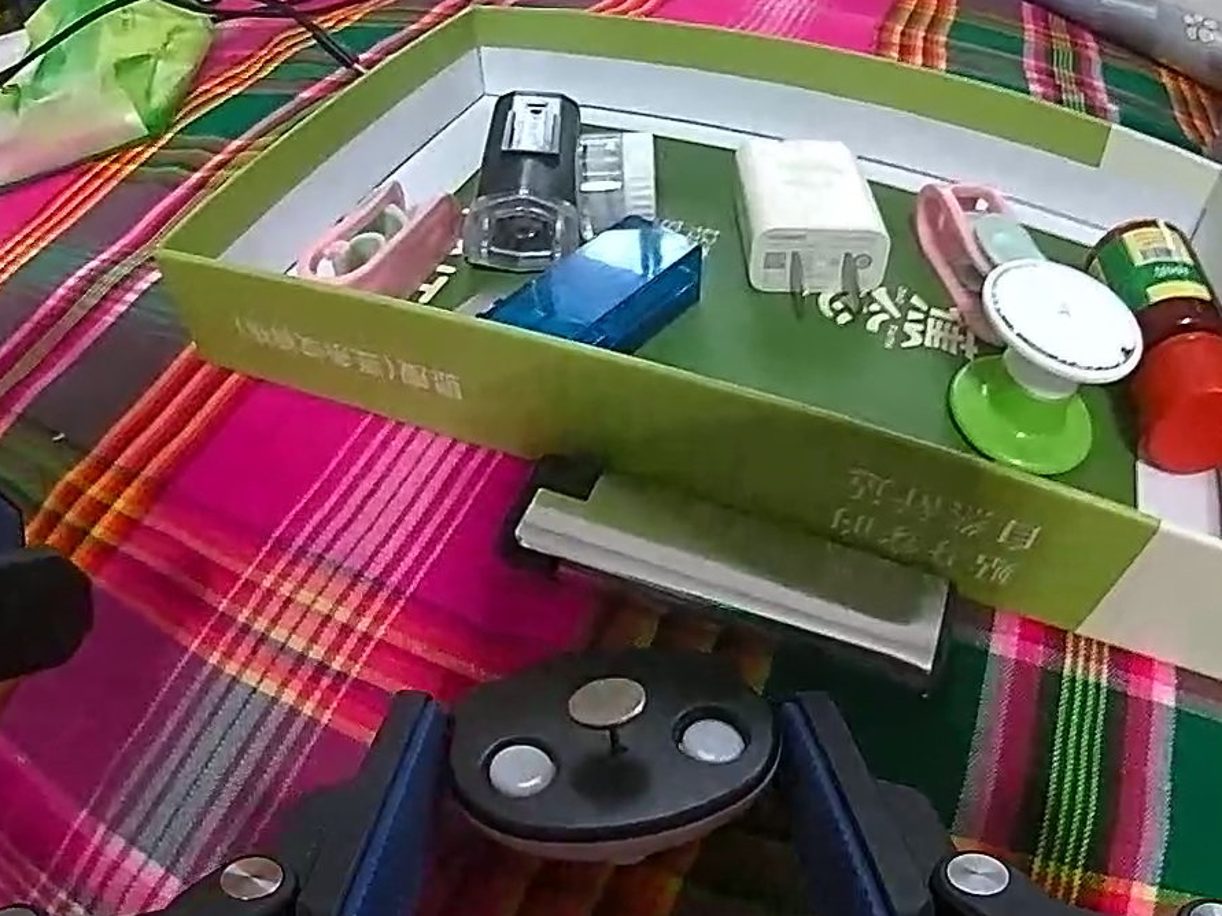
- width (the black disc): 4.4cm
- 3D dist the green box at pixel (365, 351) to the black disc at pixel (612, 763): 9.4cm
